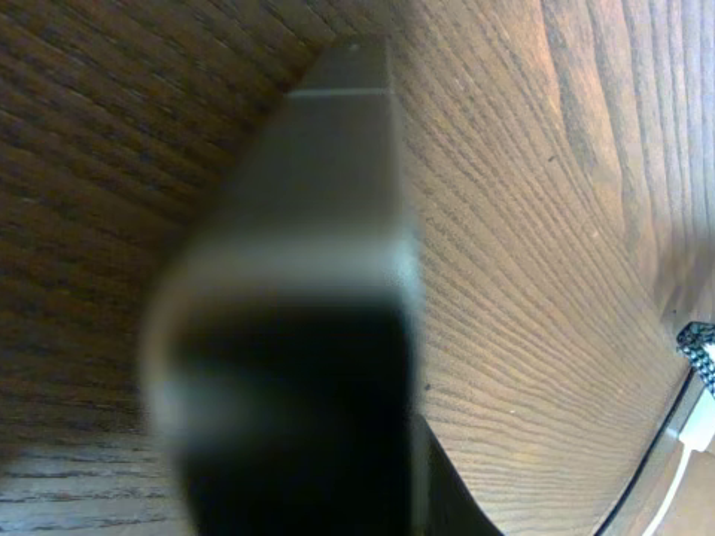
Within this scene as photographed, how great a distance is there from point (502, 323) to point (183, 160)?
114 mm

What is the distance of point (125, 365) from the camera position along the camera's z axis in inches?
2.96

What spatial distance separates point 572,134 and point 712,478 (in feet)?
3.529

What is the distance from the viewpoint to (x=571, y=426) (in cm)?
24.5

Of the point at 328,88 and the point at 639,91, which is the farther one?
the point at 639,91

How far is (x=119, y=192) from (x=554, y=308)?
153 millimetres

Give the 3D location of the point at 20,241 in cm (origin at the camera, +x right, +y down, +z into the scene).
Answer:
(-4.1, -0.3, 6.1)

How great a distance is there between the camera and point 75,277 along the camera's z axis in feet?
0.218

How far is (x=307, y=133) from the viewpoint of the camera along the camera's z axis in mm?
75

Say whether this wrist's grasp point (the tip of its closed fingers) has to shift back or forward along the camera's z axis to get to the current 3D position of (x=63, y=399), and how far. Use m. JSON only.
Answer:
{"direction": "back", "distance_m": 0.024}

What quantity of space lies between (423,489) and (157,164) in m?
0.057

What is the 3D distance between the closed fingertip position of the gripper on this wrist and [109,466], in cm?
4.7

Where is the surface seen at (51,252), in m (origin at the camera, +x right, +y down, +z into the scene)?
(-0.039, -0.002, 0.064)

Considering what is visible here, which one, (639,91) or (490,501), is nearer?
(639,91)

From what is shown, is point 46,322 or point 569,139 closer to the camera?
point 46,322

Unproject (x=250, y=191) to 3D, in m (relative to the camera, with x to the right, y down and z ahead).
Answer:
(-0.016, -0.011, 0.073)

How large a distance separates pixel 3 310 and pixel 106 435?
1.03 inches

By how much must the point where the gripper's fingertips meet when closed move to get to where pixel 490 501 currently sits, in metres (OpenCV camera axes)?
(0.054, 0.067, 0.110)

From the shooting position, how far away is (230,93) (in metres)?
0.071

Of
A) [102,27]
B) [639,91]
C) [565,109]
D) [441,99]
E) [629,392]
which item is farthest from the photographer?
[629,392]

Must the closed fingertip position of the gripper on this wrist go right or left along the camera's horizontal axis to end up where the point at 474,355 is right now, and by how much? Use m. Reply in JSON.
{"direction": "right", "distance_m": 0.032}

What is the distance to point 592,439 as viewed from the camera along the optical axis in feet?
0.935

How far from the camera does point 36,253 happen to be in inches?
2.46

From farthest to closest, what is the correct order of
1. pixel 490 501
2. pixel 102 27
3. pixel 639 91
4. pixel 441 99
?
pixel 490 501 > pixel 639 91 > pixel 441 99 > pixel 102 27

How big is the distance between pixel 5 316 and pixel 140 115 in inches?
1.21

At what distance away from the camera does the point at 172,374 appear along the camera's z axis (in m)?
0.077

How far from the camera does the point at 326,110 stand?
0.076 metres
